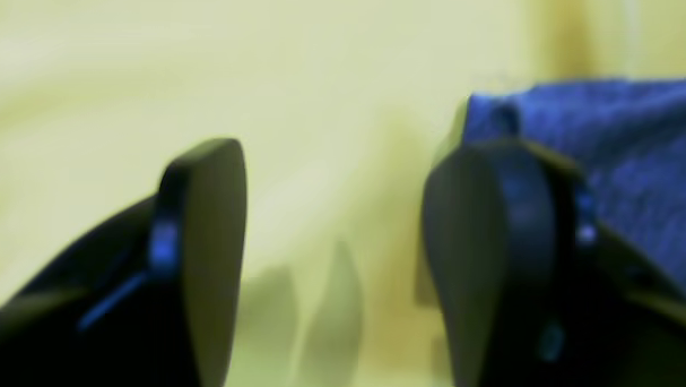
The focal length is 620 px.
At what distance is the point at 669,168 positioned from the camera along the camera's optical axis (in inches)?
8.01

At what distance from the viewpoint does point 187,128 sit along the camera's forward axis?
19.8 cm

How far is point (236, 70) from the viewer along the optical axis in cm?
20.0

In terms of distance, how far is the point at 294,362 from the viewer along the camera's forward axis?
199mm

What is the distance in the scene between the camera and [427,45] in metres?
0.204

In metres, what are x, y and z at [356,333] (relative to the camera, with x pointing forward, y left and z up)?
(0.200, -0.005, -0.046)

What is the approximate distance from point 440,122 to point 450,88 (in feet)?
0.039

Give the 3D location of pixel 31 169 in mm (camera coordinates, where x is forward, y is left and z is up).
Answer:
(193, 96, 7)

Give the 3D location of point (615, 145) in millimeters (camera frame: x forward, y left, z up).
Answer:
(199, -90, 16)

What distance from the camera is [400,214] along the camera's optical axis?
0.202m

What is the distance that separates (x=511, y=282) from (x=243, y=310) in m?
0.132

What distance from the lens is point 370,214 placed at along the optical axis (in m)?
0.202

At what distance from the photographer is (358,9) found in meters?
0.203

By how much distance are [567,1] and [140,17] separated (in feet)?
0.461

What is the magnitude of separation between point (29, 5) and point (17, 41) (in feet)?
0.039

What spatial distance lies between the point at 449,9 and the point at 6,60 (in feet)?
0.459

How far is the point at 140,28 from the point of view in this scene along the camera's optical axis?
198 mm

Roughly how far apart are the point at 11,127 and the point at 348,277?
0.114 m
